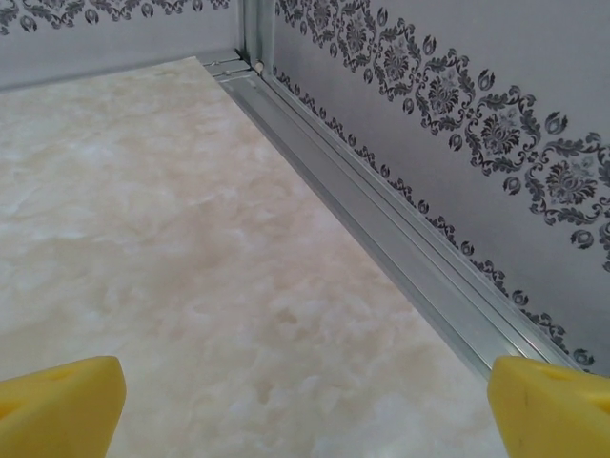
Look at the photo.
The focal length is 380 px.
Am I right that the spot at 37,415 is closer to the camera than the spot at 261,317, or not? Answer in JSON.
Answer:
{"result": true}
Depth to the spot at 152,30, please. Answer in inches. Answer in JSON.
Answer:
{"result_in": 16.2}
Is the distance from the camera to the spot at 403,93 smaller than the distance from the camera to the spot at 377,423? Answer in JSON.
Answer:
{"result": false}
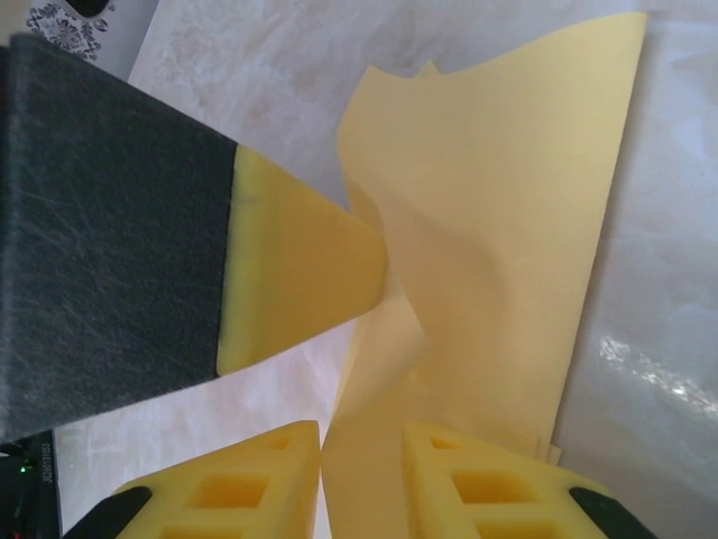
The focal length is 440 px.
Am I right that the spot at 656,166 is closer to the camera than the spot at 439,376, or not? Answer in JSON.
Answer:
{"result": true}
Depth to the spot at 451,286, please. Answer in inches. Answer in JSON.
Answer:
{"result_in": 4.8}
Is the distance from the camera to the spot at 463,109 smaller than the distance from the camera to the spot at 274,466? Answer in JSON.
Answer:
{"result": false}
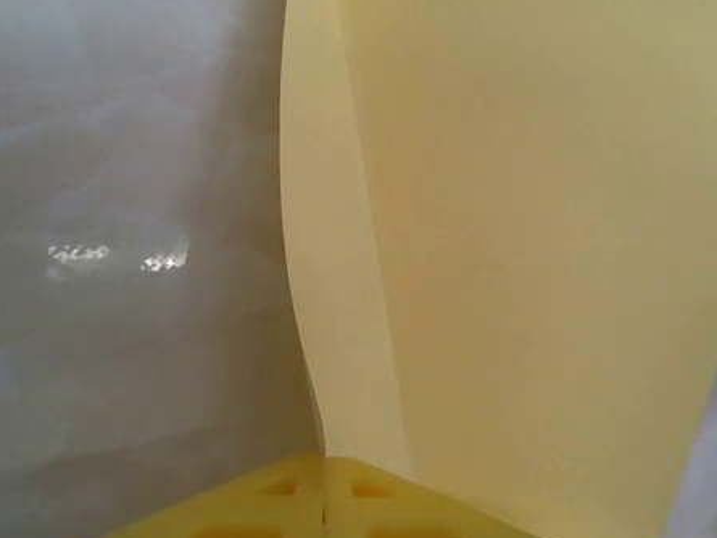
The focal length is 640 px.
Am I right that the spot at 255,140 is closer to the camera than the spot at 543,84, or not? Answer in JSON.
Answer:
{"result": true}
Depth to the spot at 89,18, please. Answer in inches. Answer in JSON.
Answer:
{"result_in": 3.4}
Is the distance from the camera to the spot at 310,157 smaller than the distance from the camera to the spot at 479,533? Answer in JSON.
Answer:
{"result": false}
